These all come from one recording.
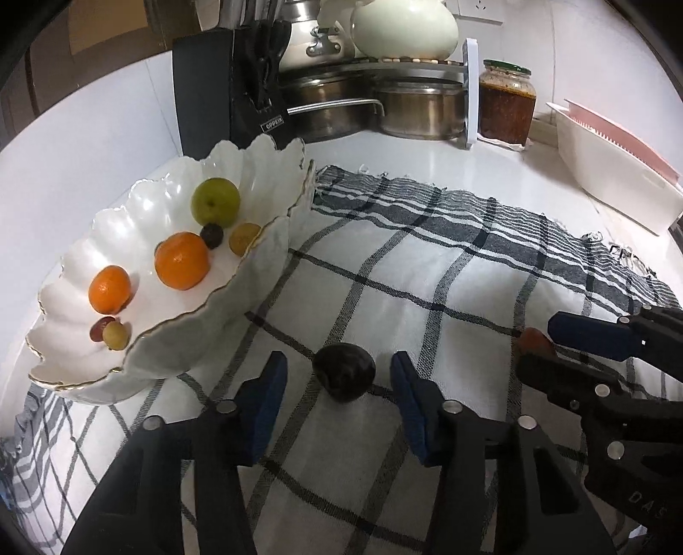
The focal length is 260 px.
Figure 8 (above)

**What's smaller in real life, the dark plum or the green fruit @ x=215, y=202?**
The dark plum.

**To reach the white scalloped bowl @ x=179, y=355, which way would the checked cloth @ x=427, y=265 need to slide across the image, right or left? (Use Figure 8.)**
Left.

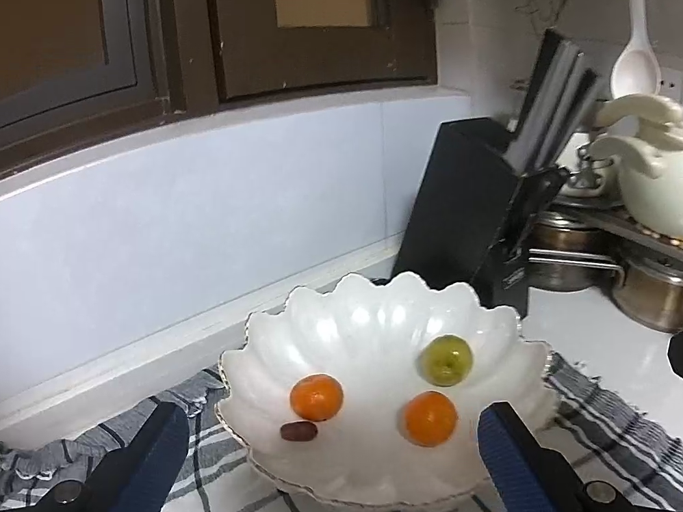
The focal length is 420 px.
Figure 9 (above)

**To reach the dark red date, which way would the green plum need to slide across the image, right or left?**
Left.

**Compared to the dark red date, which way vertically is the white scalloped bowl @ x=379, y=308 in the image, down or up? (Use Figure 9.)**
Up.

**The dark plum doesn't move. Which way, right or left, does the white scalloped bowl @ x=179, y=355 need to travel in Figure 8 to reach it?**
Right.

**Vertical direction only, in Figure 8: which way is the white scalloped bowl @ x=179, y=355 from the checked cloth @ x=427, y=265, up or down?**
Down.

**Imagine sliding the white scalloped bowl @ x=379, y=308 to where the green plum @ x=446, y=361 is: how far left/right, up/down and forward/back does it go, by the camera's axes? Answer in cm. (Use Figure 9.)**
5 cm right; 5 cm down; 8 cm back.

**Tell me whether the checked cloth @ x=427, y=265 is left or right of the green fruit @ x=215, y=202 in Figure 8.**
Right.

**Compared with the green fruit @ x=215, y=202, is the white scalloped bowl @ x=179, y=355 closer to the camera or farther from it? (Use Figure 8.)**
Closer.

